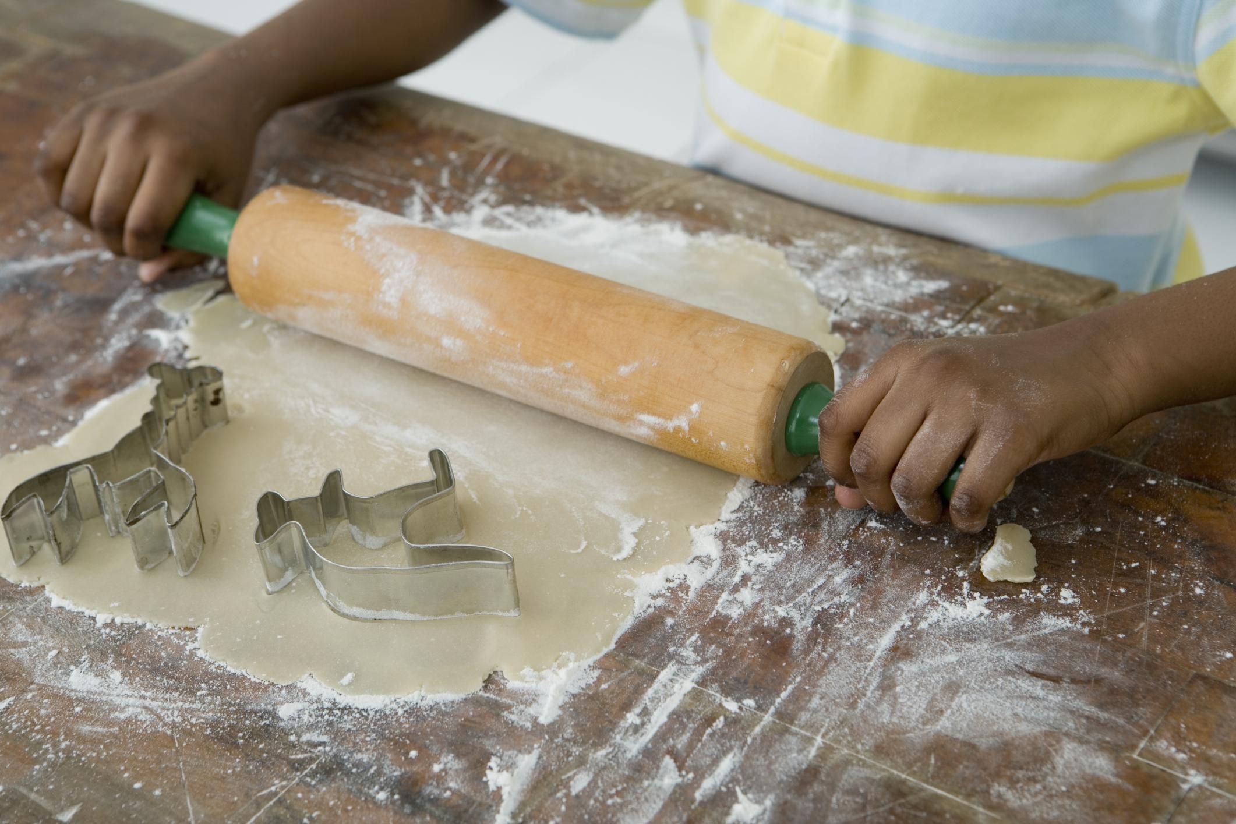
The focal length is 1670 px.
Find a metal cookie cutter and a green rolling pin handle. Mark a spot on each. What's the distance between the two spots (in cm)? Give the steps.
Metal cookie cutter: at (380, 526), depth ≈ 65.3 cm
Green rolling pin handle: at (811, 430), depth ≈ 64.5 cm
Offset across the image ≈ 17.2 cm
Depth offset = 65.3 - 64.5 = 0.8 cm
Total distance = √(offset across the image² + depth offset²) = √(17.2² + 0.8²) = 17.2 cm
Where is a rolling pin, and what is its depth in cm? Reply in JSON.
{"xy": [524, 328], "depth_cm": 68.3}
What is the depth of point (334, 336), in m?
0.734
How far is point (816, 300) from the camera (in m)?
0.752
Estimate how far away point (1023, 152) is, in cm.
79.2
